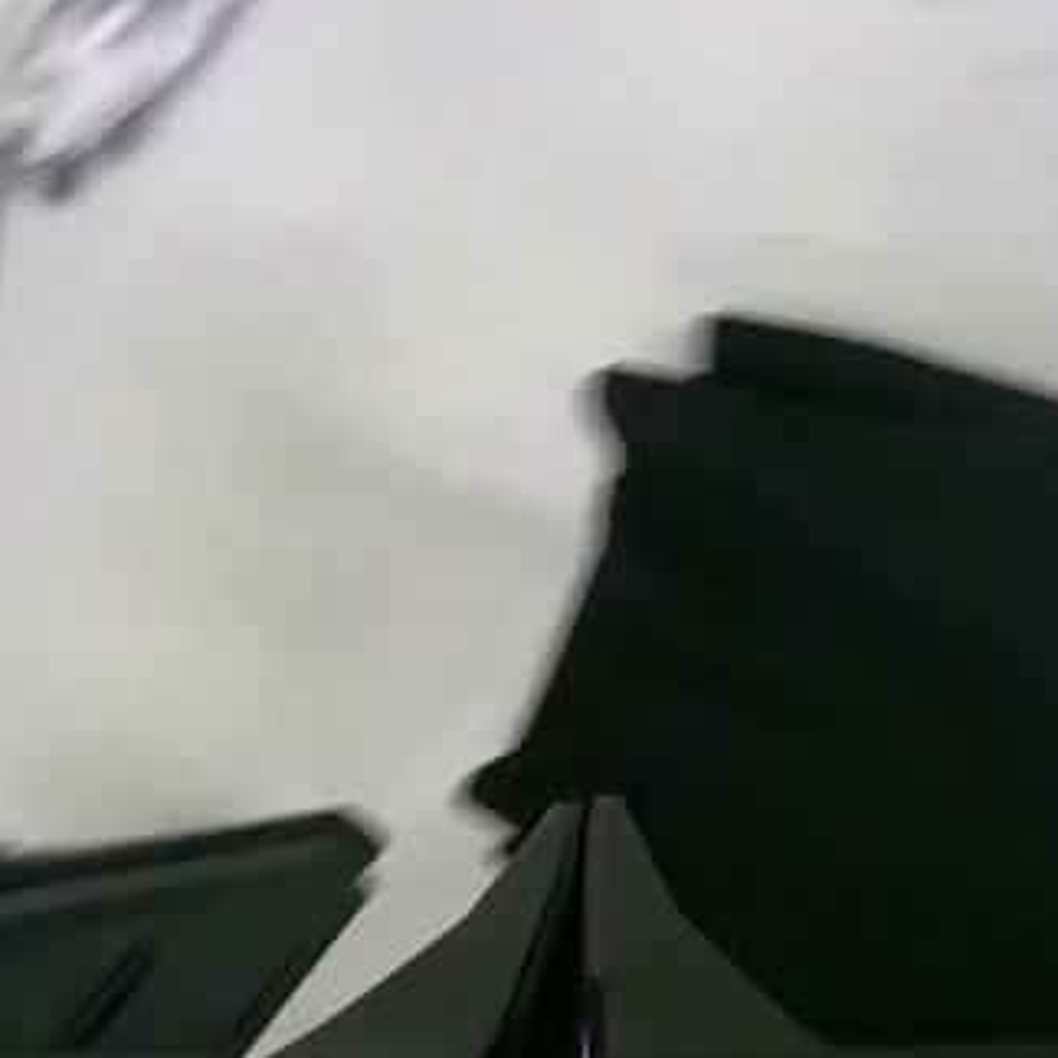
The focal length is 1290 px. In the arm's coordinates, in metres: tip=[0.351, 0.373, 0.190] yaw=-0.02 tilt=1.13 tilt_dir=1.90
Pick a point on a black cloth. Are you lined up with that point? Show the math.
Black cloth: pixel (1013, 715)
Spot straight below the gripper: (1040, 835)
Offset right in the picture ≈ -0.005 m
Offset up in the picture ≈ 0.026 m
Picture right, in the arm's axes = (cos(yaw), sin(yaw)) = (cos(-0.02), sin(-0.02)) = (1.000, -0.020)
Picture up, in the arm's axes = (-sin(yaw), cos(yaw)) = (0.020, 1.000)
Move = offset right × picture right + offset up × picture up = -0.005 × (1.000, -0.020) + 0.026 × (0.020, 1.000) = (-0.004, 0.026) m
New position = tip + move = (0.351, 0.373) + (-0.004, 0.026) = (0.347, 0.399) m
Distance to move = √((-0.004)² + 0.026²) = 0.026 m
Lined up (within 0.02 m)? 0.026 ≥ 0.02, so no
